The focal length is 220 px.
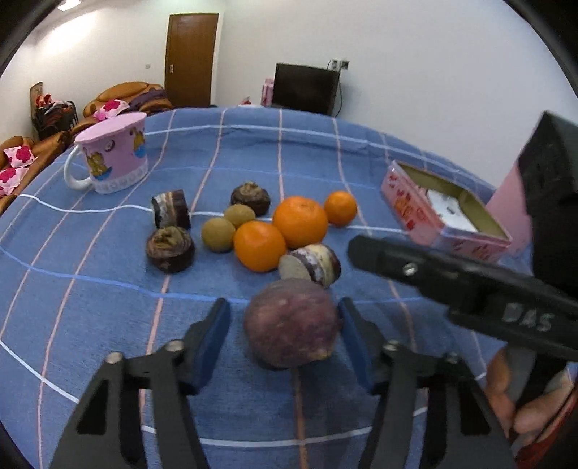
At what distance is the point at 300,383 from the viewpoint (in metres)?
0.109

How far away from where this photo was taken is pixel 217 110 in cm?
29.3

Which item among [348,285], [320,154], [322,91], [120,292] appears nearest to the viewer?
[120,292]

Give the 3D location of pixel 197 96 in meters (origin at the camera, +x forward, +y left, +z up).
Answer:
(3.202, 1.594, 2.799)

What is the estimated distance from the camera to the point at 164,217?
16.0 centimetres

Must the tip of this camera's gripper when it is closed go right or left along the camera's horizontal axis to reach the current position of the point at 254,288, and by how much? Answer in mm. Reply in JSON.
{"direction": "left", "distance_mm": 19}

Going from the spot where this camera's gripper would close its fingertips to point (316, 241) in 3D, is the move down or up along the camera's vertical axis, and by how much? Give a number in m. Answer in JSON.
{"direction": "up", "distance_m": 0.039}

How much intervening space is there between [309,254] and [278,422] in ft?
0.341

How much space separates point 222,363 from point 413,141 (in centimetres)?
140.2

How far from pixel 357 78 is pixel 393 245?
5.389 ft

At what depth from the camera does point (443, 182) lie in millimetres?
295

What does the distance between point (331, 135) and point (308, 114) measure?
0.057m

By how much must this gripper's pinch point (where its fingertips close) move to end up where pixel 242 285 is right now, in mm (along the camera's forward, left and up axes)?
(21, 28, 8)

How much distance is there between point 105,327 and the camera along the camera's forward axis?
0.346 feet

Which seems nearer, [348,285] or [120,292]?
[120,292]

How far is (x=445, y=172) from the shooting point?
33.0 centimetres

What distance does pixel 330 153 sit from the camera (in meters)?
0.305

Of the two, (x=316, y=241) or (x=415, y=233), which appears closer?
(x=316, y=241)

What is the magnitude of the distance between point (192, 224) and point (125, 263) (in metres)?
0.070

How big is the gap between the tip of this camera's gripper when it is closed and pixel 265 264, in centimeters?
3.5

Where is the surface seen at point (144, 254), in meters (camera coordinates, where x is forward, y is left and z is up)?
(0.153, 0.111, -0.006)

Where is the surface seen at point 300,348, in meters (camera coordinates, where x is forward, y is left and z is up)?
(0.092, -0.008, -0.046)

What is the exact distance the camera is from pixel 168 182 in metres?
0.229

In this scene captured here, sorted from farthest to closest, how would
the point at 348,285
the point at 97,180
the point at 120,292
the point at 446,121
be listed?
the point at 446,121 → the point at 97,180 → the point at 348,285 → the point at 120,292

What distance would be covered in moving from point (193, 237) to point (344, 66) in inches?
68.07

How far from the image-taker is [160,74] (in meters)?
2.480

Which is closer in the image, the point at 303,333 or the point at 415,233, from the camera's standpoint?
the point at 303,333
